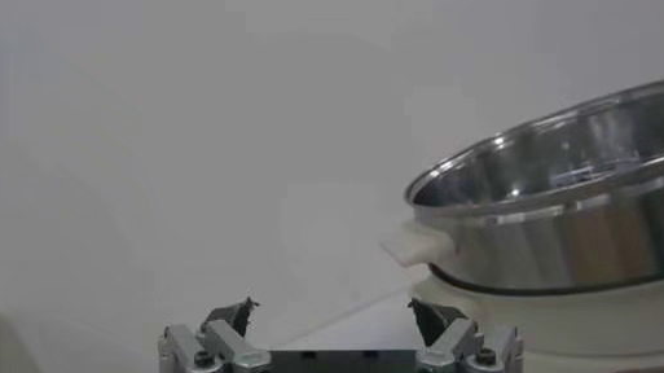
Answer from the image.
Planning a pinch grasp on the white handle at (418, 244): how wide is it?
0.042 metres

